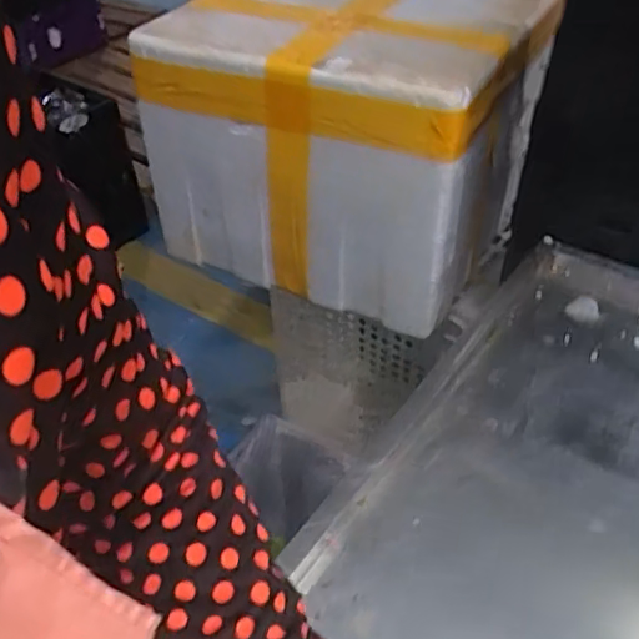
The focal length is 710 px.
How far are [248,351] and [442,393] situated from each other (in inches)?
45.14

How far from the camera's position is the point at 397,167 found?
2.692ft

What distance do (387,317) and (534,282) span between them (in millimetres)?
237

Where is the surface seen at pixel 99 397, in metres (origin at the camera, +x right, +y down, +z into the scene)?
(-0.093, 0.033, 0.299)

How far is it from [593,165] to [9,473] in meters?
0.697

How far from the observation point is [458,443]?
0.620m

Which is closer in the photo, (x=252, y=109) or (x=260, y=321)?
(x=252, y=109)

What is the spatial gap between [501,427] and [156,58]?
62.1 cm

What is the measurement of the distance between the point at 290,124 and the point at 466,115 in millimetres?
210

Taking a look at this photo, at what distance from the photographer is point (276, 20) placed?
919 mm

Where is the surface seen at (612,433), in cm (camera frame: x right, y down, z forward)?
(24.9, 9.7, 61.1)

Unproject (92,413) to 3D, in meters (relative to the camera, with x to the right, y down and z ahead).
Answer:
(-0.098, 0.041, 0.304)

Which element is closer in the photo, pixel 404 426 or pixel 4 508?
pixel 4 508

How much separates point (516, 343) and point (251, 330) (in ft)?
3.960

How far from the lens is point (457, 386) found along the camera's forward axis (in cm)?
65.9

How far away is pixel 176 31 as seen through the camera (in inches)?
35.28

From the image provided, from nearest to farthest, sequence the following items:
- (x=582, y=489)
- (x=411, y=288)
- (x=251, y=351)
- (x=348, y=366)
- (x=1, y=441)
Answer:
(x=1, y=441)
(x=582, y=489)
(x=411, y=288)
(x=348, y=366)
(x=251, y=351)

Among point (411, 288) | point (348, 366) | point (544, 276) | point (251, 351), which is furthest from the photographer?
point (251, 351)

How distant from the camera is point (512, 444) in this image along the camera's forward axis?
616 millimetres

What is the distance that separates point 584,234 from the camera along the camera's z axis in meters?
0.765

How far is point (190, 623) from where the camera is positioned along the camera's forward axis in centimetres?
33.7

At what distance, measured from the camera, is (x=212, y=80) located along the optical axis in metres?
0.870

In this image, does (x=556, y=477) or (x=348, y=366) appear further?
(x=348, y=366)
